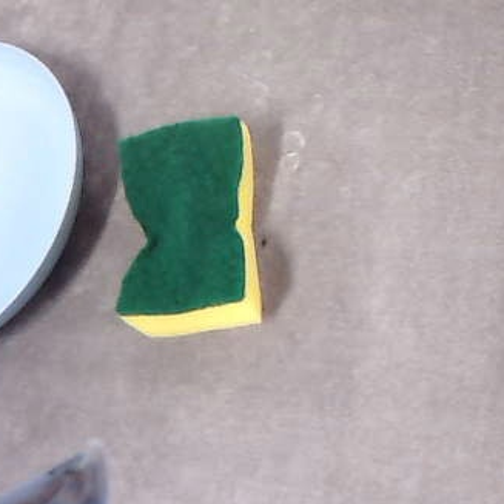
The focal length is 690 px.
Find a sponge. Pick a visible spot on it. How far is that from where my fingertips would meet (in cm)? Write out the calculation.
Where the fingertips would meet: pixel (310, 464), depth ≈ 13.4 cm
Sponge: pixel (191, 282), depth ≈ 31.7 cm
Forward = object depth − fingertip depth = 31.7 − 13.4 = 18.3 cm
Right of the fingertips ≈ -5.4 cm
Down from the fingertips ≈ -4.8 cm
Straight-line distance = √(forward² + right² + down²) = √(18.3² + (-5.4)² + (-4.8)²) = 19.7 cm
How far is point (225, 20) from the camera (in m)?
0.395
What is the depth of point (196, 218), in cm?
32.8
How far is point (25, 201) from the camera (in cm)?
39.8
